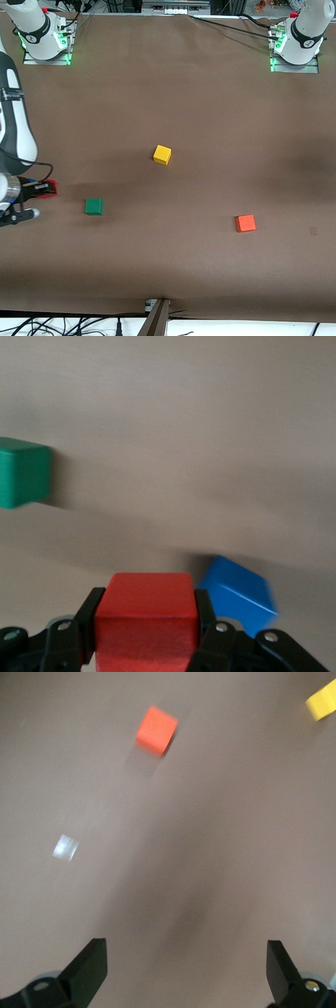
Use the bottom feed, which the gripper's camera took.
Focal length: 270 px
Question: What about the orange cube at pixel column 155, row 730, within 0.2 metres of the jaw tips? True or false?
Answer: false

